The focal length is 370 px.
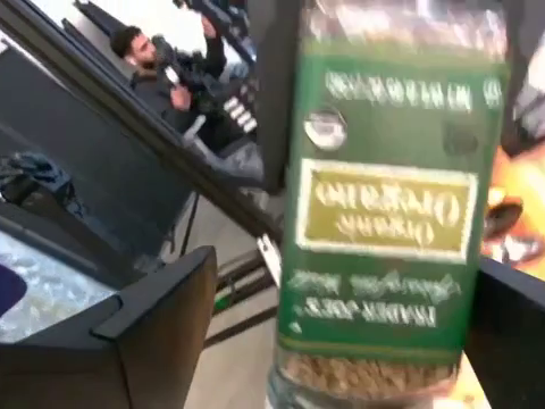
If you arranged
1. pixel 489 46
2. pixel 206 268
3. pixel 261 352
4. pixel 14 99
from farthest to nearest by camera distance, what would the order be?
pixel 14 99 > pixel 261 352 > pixel 206 268 > pixel 489 46

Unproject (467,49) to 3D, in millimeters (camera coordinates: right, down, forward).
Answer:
(38, -30, 69)

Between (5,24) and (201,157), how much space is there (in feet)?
0.78

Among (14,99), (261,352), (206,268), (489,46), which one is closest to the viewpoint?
(489,46)

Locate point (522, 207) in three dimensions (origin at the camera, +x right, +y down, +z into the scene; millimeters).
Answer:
(307, 3, 430)

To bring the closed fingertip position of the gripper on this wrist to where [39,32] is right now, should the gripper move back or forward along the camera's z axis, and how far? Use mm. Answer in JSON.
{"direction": "forward", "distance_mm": 288}

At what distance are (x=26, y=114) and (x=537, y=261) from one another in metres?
3.20

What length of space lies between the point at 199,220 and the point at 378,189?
11.397 feet

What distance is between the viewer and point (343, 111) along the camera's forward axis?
7.1 centimetres

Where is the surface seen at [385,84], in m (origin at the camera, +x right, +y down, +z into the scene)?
(0.022, -0.023, 0.070)

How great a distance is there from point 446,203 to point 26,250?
279.0 cm

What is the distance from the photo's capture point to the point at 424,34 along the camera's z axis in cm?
6.9

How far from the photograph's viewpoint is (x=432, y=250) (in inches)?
2.84

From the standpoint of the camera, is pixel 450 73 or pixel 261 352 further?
pixel 261 352

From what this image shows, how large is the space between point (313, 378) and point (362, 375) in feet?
0.03

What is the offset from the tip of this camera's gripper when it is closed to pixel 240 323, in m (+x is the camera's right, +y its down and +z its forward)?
(-0.193, 0.636, 1.961)

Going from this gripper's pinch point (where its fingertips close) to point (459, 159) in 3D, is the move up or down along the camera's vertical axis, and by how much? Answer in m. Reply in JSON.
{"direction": "up", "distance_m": 0.027}

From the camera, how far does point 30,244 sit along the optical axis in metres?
2.44

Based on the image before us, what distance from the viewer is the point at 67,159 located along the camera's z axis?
113.92 inches

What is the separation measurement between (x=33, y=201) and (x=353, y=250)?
631 millimetres

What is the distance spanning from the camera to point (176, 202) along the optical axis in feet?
11.87

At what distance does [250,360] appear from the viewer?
183.6cm

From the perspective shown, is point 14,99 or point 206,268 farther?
point 14,99

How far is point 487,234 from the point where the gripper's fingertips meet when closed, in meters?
0.41

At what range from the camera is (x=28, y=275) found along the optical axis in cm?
226.5

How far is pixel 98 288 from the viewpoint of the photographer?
2622 mm

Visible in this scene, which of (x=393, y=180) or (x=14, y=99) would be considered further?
(x=14, y=99)
